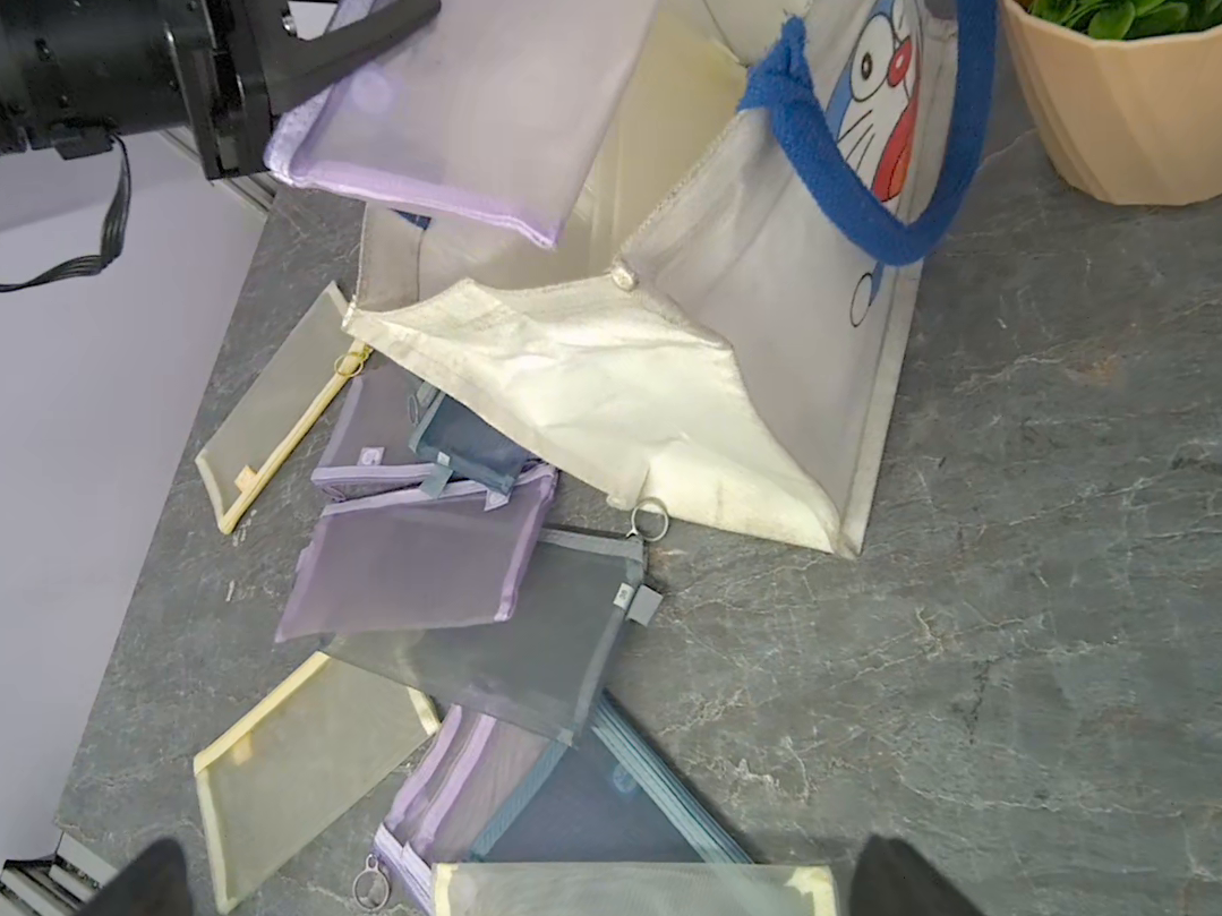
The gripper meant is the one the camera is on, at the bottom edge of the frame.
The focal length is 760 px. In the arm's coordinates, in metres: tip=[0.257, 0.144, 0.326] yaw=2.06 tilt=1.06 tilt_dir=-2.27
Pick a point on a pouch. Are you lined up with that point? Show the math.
Pouch: pixel (484, 63)
Where the gripper would land if it went straight down: (929, 893)
Error right in the image ≈ -0.049 m
Error up in the image ≈ 0.236 m
Image right, in the arm's axes = (cos(yaw), sin(yaw)) = (cos(2.06), sin(2.06)) = (-0.470, 0.883)
Image up, in the arm's axes = (-sin(yaw), cos(yaw)) = (-0.883, -0.470)
Move = error right * image right + error up * image up = -0.049 * (-0.470, 0.883) + 0.236 * (-0.883, -0.470) = (-0.185, -0.154) m
Goal = tip + move = (0.257, 0.144) + (-0.185, -0.154) = (0.072, -0.010) m
Distance to move = sqrt((-0.185)^2 + (-0.154)^2) = 0.241 m
Lined up (within 0.02 m)? 0.241 >= 0.02, so no
